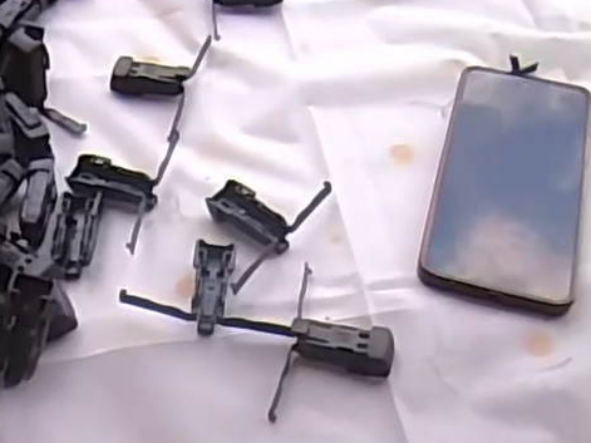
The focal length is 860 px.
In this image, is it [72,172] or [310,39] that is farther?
[310,39]

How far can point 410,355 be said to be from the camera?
1.341 ft

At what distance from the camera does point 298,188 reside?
0.464 meters

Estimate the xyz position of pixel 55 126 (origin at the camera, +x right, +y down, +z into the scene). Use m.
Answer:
(-0.138, -0.055, 0.492)

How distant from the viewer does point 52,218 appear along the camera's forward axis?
44.6cm

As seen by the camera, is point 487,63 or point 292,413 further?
point 487,63

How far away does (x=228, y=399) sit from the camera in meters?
0.392

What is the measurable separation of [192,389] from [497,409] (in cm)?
13.8

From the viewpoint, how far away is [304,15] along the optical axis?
56.7 centimetres

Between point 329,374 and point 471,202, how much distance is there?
0.418ft

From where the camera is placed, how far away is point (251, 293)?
1.402 feet

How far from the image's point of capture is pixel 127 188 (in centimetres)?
45.6

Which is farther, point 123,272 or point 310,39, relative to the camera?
point 310,39

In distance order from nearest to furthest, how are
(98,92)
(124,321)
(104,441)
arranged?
(104,441) < (124,321) < (98,92)

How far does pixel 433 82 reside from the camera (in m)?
0.531

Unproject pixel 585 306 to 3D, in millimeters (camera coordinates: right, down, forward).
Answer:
(143, 42, 433)

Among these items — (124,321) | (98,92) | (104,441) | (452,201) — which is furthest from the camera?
(98,92)

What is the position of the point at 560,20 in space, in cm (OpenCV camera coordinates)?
(17.2, -13.1, 57.1)

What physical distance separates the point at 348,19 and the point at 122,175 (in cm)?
20.0

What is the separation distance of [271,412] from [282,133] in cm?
17.7

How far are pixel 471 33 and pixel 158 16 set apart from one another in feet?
0.661

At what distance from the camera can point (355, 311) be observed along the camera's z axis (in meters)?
0.425

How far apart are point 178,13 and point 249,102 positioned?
0.095 metres
